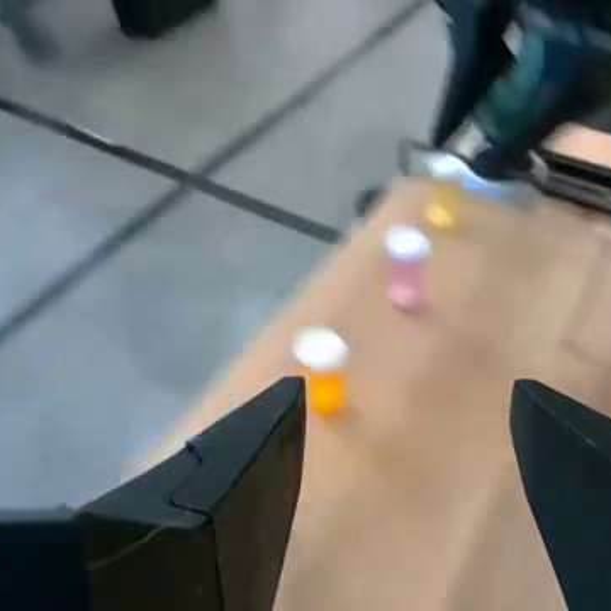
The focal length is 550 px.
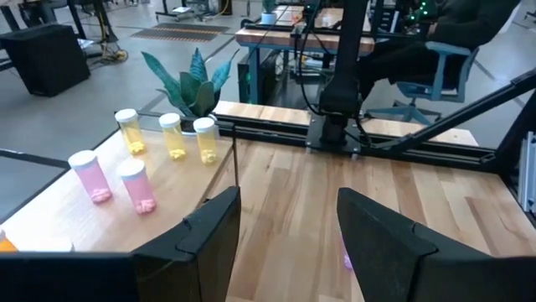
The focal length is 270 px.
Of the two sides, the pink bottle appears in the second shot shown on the left.
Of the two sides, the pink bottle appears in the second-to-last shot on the right.
